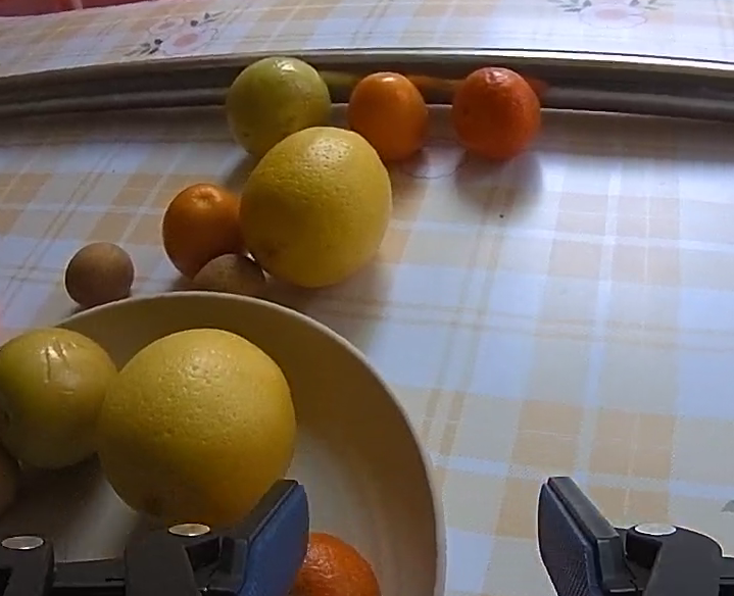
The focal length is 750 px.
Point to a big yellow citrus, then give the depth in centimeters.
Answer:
[196,426], 19.3 centimeters

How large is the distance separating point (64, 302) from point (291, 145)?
5.09 inches

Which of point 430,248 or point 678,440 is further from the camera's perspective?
point 430,248

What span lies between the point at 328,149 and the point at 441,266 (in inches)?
2.48

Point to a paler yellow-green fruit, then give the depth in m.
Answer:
(51,397), 0.228 m

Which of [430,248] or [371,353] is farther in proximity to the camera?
[430,248]

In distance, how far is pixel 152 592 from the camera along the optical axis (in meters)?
0.080

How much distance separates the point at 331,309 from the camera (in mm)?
287

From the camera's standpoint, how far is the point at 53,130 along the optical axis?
1.413 ft

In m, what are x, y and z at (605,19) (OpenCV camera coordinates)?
(0.137, -0.163, 0.410)

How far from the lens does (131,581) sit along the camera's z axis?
0.274 feet

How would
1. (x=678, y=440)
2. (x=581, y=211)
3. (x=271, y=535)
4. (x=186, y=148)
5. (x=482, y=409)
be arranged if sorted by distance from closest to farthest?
(x=271, y=535)
(x=678, y=440)
(x=482, y=409)
(x=581, y=211)
(x=186, y=148)

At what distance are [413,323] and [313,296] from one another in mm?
42

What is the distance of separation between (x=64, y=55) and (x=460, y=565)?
0.464m

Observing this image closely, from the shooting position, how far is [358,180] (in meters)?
0.268

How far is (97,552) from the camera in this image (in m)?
0.226

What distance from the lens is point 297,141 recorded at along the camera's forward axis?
0.276 meters

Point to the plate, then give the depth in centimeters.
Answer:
(398,420), 21.3 centimeters

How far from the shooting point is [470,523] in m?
0.218

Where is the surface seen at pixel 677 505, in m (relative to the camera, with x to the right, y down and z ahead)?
(0.091, 0.061, 0.207)
